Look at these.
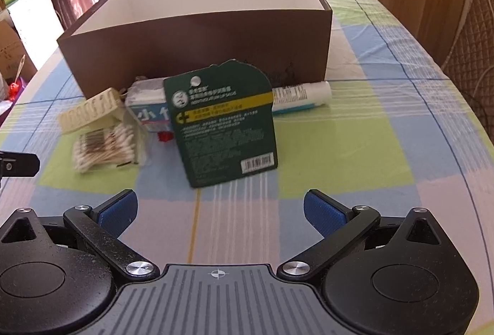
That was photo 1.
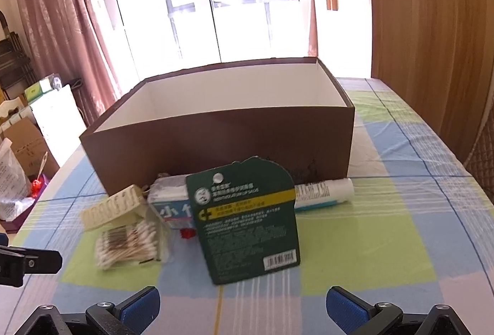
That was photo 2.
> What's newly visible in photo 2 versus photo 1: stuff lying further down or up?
up
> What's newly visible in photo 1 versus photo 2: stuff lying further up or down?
down
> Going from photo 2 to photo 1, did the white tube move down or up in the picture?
up
